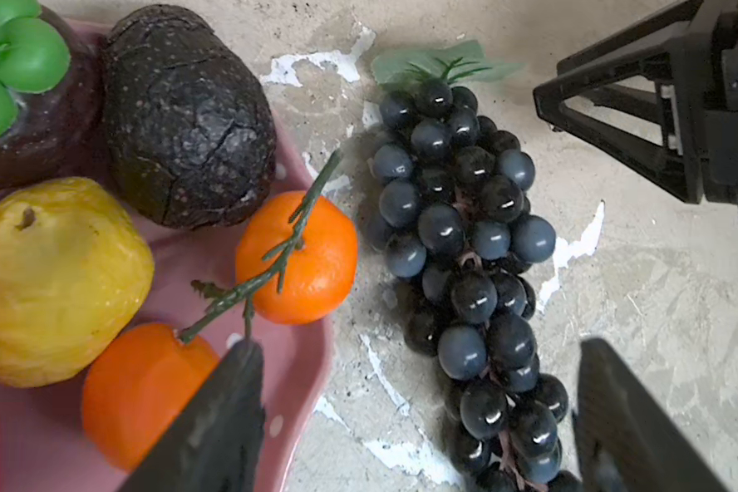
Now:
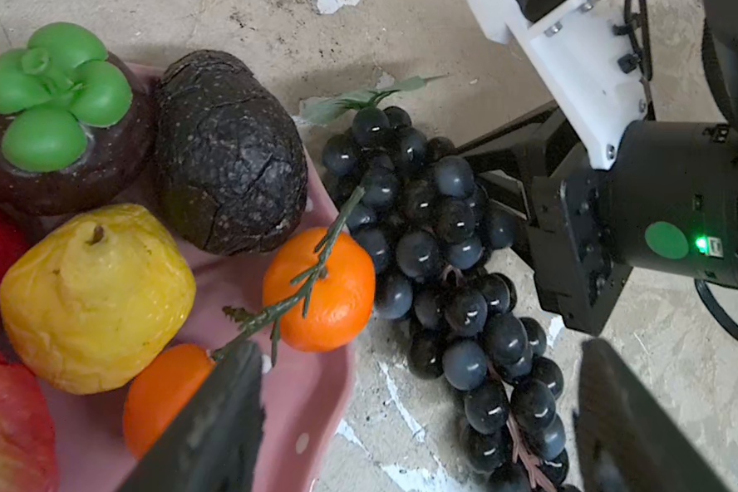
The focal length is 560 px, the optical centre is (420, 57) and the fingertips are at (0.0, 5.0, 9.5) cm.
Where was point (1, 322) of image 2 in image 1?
out of view
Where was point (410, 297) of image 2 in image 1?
[422, 263]
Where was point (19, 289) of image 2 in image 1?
out of view
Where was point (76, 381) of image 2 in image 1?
[16, 375]
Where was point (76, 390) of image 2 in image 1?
[18, 384]
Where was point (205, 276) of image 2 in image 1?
[166, 250]
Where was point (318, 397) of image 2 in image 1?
[294, 374]
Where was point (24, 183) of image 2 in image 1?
out of view
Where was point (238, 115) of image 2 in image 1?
[194, 77]
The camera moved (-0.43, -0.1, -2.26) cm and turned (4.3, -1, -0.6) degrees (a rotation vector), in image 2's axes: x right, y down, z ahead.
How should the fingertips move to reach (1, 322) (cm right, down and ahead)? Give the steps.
Match in image 1: out of view, so can't triangulate
Depth by eye ~ 18.8 cm
Right of the camera ~ -14.1 cm
Down from the camera ~ 8.4 cm
From the fingertips = (right, down, depth) - fingertips = (-14.1, 8.4, 18.8) - (0.0, 5.0, 9.5) = (-14.1, 3.4, 9.3) cm
Would closing now pinch that exact spot? no
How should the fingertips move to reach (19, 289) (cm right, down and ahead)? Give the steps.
Match in image 1: out of view, so can't triangulate
Depth by eye ~ 17.0 cm
Right of the camera ~ -12.2 cm
Down from the camera ~ 6.6 cm
From the fingertips = (right, down, depth) - fingertips = (-12.2, 6.6, 17.0) - (0.0, 5.0, 9.5) = (-12.2, 1.6, 7.5) cm
Would closing now pinch that exact spot? no
